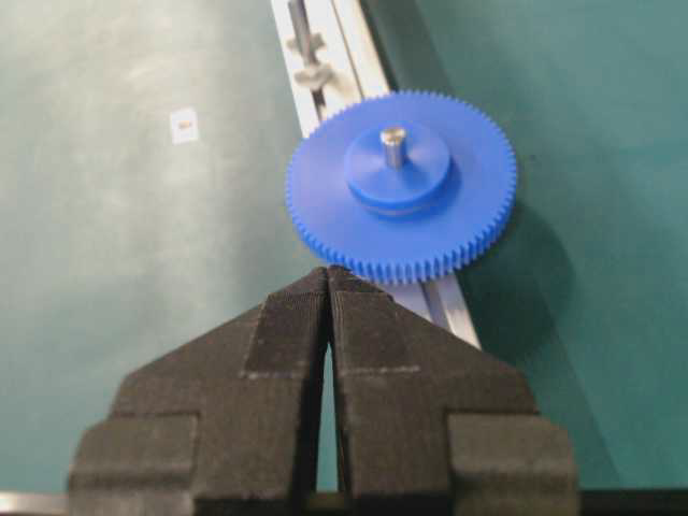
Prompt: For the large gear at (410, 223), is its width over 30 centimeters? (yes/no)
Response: no

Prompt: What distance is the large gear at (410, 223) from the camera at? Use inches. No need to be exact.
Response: 14 inches from the camera.

